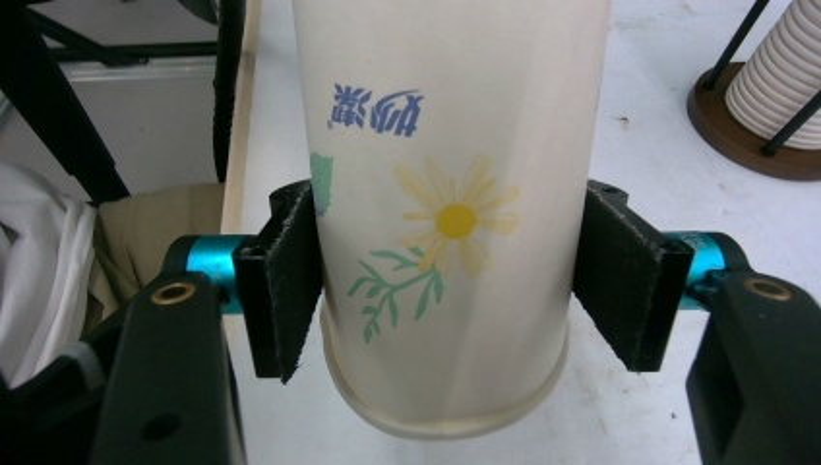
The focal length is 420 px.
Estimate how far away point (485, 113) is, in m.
0.071
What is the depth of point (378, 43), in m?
0.068
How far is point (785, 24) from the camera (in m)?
0.240
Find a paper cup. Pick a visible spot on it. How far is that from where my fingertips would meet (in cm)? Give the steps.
Where the fingertips would meet: pixel (442, 264), depth ≈ 11.2 cm
Paper cup: pixel (452, 84), depth ≈ 6.9 cm
Forward = object depth - fingertip depth = 6.9 - 11.2 = -4.3 cm
Right of the fingertips ≈ -0.2 cm
Down from the fingertips ≈ -3.3 cm
Straight-line distance = √(forward² + right² + down²) = √((-4.3)² + (-0.2)² + (-3.3)²) = 5.4 cm
